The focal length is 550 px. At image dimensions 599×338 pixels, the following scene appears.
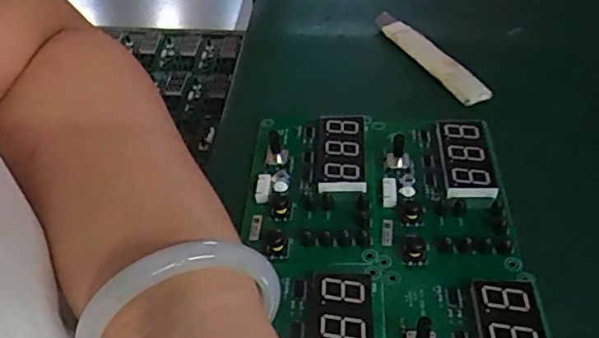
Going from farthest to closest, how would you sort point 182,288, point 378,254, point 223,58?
point 223,58
point 378,254
point 182,288

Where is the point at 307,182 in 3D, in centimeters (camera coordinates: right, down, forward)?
(0.5, 0.8, 33.3)

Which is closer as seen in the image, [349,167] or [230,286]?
[230,286]

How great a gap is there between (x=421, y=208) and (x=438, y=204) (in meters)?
0.01

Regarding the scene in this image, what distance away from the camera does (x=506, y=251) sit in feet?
0.95

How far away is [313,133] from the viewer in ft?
1.18

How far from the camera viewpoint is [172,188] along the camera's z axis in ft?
0.68

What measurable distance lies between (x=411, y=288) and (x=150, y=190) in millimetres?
145

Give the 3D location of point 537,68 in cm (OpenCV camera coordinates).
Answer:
(19.3, -8.2, 44.3)

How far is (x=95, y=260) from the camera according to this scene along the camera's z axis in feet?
0.61

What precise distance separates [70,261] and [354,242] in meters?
0.15

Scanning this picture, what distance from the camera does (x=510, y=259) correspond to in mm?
286

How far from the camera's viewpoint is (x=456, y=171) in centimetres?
32.5

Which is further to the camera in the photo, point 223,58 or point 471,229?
point 223,58

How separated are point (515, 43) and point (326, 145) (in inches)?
8.80

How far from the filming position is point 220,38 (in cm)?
110.5

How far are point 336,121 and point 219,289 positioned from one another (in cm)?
21.2

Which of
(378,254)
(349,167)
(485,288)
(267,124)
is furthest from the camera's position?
(267,124)

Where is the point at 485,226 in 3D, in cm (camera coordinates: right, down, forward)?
(10.4, 3.2, 30.5)

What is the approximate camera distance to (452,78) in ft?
1.34

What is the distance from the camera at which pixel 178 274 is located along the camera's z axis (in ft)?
0.52

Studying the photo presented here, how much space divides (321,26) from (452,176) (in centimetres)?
22.7

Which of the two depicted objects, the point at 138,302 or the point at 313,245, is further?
the point at 313,245
